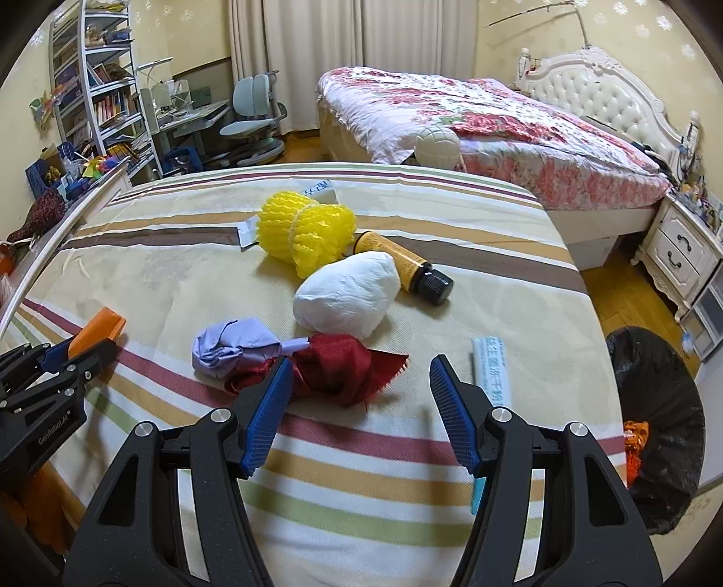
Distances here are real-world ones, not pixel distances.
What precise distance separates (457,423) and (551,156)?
0.78 metres

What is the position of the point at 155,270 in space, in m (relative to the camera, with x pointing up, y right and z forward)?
(0.019, -0.194, 0.207)

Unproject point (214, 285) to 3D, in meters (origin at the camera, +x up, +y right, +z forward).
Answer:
(0.004, -0.111, 0.190)

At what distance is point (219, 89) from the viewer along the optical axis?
1.87 meters

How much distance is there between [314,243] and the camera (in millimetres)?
162

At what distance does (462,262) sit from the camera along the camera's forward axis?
200mm

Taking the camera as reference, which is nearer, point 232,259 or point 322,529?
point 322,529

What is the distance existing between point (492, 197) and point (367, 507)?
1.020 ft

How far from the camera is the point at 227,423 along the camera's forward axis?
68 mm

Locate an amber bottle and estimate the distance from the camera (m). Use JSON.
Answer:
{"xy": [405, 267], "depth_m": 0.170}

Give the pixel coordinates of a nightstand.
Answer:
(678, 258)

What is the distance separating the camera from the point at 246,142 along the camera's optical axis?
2.10m

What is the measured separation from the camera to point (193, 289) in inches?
7.38

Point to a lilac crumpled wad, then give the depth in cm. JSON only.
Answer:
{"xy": [231, 346], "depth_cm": 13.3}

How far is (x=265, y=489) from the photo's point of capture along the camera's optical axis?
0.10m

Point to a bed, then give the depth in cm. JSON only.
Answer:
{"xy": [497, 122], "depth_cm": 55.5}

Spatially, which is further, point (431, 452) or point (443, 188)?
point (443, 188)

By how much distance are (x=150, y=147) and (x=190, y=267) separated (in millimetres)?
1878

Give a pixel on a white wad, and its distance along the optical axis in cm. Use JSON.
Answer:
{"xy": [346, 300], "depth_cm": 14.0}

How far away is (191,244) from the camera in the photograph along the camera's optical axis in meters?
0.23

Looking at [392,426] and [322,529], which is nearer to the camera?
[322,529]

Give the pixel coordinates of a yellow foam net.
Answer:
(305, 233)

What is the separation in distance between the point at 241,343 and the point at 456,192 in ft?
0.86
